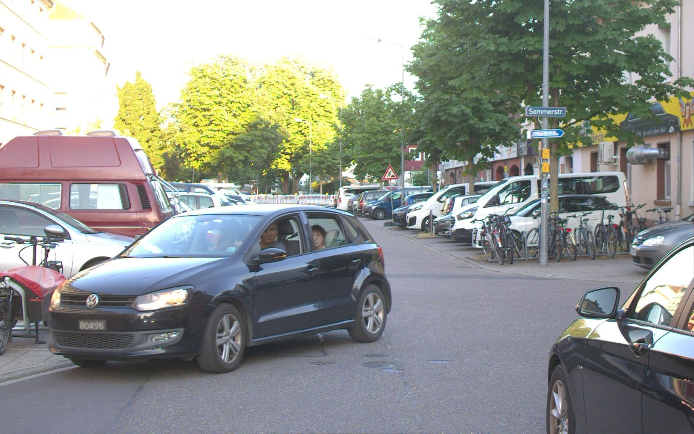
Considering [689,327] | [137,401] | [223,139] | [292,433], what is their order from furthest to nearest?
[223,139]
[137,401]
[292,433]
[689,327]

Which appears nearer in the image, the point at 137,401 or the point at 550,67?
the point at 137,401

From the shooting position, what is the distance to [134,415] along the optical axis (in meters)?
8.60

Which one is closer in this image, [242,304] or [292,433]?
[292,433]

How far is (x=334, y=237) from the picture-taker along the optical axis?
41.2 ft

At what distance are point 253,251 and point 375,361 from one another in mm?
1483

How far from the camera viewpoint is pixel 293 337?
11.1 m

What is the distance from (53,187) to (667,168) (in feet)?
75.1

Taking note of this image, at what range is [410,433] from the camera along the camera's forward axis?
799 cm

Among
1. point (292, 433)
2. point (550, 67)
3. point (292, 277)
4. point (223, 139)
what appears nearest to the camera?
point (292, 433)

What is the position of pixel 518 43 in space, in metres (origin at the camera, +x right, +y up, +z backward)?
(3.85, 3.73, -27.48)

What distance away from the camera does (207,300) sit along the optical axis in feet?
34.3

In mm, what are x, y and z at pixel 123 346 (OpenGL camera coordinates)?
(-1847, -1111, -10355)

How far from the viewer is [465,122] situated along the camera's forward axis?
44791mm

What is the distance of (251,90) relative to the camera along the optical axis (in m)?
76.6

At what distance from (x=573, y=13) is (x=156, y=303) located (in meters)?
19.1

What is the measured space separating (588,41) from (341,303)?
17012 mm

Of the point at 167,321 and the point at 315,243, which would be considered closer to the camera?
the point at 167,321

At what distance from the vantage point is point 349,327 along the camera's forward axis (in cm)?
1200

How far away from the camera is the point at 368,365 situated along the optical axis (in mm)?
10902

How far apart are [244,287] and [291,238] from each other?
143cm

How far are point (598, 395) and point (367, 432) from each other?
2354 mm

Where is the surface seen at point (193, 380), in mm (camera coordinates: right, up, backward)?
(-1243, -1364, -10154)
